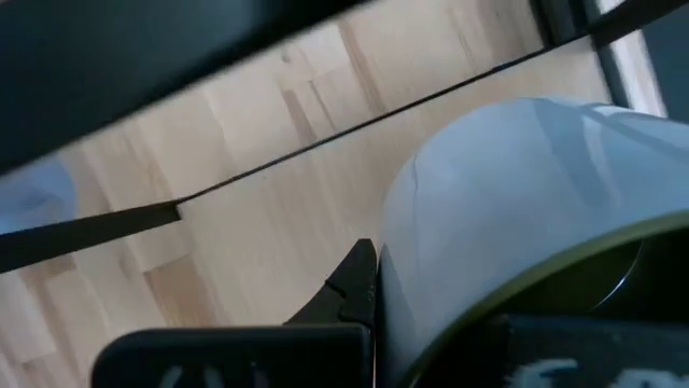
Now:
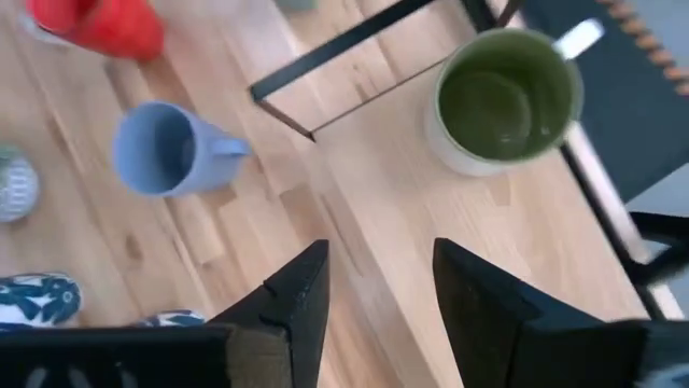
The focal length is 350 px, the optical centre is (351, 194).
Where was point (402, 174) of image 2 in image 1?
hidden
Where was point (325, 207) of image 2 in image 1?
[221, 304]
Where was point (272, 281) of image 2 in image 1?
on the gripper
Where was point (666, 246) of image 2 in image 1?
out of view
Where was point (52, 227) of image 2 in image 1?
out of view
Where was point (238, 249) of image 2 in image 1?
[79, 349]
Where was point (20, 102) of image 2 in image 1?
out of view
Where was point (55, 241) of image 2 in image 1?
out of view
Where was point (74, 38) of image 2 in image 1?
out of view
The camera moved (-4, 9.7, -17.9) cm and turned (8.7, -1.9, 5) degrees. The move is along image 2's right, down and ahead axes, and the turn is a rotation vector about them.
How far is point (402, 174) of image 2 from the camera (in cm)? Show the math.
Same point in image 1: hidden, so can't triangulate
Estimated depth ≈ 33.5 cm
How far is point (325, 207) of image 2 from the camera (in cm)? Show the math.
Same point in image 1: (221, 304)
Lens distortion: small
Without the rotation = (221, 304) rotated by (-8.7, 1.9, -5) degrees = (239, 375)
Parallax in y = 375 - 207 = 168 px
Pixels from centre = 375 - 194 = 181 px
Depth = (focal length × move down - pixels from centre × move ahead) / parallax = (350 × 9.7 - 181 × (-17.9)) / 168 = (3395 - (-3239.9)) / 168 = 6634.9 / 168 = 39.5 cm
